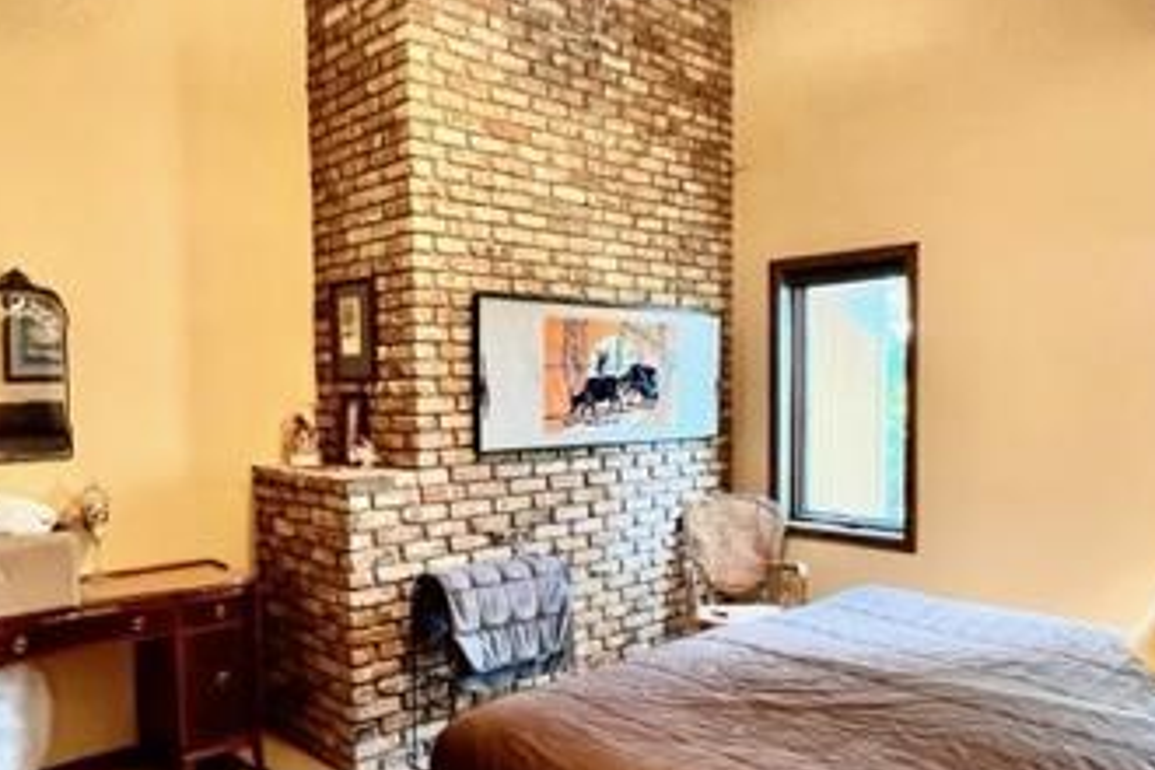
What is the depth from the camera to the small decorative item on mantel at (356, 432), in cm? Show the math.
Opposite edges: (352, 389), (358, 468)
Real span parallel to the image plane ≈ 31.4 cm
Span in pixels = √((358 − 352)² + (468 − 389)²) = 79 px
Focal length ≈ 1020 px
Depth = focal length × real span ÷ span in pixels = 1020 × 31.4 ÷ 79 = 405.4 cm
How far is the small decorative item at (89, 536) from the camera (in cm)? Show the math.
Opposite edges: (105, 489), (82, 575)
Real span parallel to the image plane ≈ 31.7 cm
Span in pixels = √((105 − 82)² + (575 − 489)²) = 89 px
Depth = focal length × real span ÷ span in pixels = 1020 × 31.7 ÷ 89 = 363.3 cm
